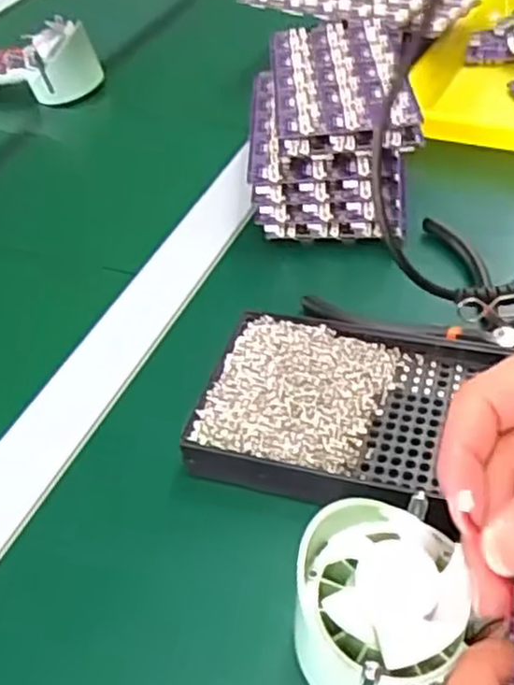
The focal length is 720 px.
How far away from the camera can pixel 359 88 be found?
434 millimetres

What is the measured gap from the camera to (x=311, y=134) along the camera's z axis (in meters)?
0.41

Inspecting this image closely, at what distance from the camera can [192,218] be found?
480 mm

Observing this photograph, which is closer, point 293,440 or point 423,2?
point 293,440

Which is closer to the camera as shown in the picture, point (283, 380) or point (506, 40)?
point (283, 380)

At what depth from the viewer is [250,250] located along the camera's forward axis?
43.8cm

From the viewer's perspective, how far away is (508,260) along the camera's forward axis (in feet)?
1.97

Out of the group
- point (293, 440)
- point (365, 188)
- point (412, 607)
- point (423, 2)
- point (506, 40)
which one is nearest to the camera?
point (412, 607)

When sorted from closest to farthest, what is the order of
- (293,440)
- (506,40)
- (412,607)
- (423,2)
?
(412,607), (293,440), (423,2), (506,40)

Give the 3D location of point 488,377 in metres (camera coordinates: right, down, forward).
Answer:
(0.078, 0.012, 0.242)

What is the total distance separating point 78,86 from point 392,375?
43.0cm

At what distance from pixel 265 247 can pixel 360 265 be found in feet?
0.19

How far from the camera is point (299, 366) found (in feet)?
1.12

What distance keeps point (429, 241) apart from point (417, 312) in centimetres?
4.3

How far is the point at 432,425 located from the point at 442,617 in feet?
0.35

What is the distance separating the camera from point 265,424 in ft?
1.05

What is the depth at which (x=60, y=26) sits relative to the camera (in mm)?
614

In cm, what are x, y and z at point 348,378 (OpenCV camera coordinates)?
(4.3, 1.7, 33.8)

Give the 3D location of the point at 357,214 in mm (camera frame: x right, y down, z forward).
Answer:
(60, -76, 428)

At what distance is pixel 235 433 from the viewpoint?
0.32m

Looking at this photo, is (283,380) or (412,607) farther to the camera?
(283,380)

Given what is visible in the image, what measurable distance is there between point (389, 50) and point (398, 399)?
0.828 feet

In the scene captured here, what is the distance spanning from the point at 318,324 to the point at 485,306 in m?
0.09
